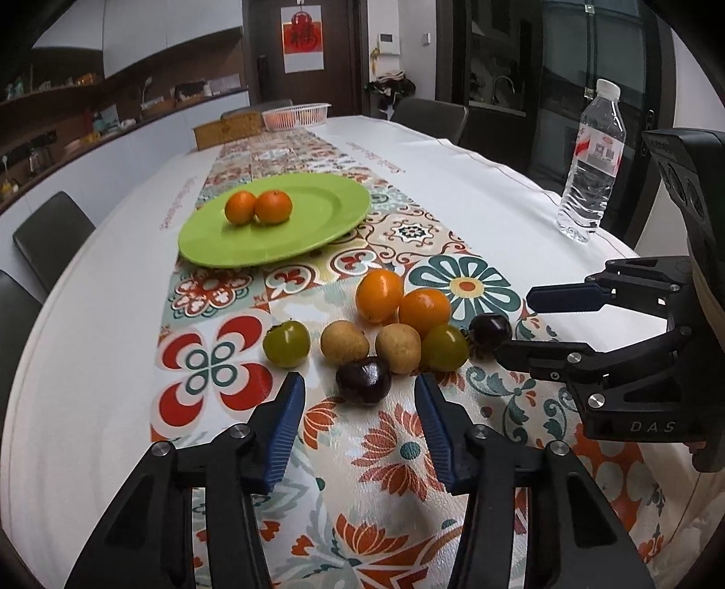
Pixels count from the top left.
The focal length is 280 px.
pixel of the green plate:
(317, 222)
